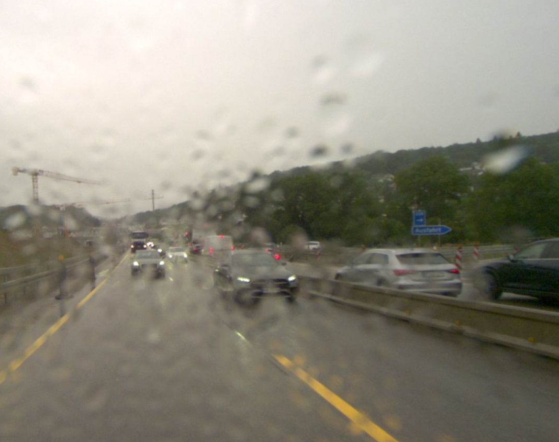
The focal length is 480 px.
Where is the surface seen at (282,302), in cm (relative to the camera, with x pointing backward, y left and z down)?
(-1453, 7, 241)

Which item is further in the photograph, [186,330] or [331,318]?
[331,318]

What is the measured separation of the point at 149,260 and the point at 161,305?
40.9 ft

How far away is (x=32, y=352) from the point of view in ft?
23.0

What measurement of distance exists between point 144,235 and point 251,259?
60.7m

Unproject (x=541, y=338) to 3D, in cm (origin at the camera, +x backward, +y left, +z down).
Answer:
(-747, -325, 158)

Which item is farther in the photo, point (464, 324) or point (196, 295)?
point (196, 295)

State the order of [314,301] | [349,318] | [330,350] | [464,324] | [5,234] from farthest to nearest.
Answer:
1. [5,234]
2. [314,301]
3. [349,318]
4. [464,324]
5. [330,350]

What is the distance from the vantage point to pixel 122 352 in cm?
734

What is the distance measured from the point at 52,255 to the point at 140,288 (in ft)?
114

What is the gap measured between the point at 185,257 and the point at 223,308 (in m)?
31.1

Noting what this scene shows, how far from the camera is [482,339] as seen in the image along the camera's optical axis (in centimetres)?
857

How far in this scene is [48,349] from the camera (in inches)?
291

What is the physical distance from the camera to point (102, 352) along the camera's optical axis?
728 centimetres

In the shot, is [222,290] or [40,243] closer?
[222,290]

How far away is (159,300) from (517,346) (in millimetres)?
9954

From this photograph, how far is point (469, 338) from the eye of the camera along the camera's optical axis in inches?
341

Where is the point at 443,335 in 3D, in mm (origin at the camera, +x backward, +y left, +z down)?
(-9230, -2613, 1992)

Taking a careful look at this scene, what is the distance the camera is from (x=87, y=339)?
8417 mm

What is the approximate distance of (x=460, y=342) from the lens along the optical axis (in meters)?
8.96

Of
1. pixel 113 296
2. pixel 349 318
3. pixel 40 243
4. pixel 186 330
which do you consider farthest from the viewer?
pixel 40 243

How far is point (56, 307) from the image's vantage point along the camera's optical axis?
12808 millimetres

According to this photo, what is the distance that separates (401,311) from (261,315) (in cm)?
303
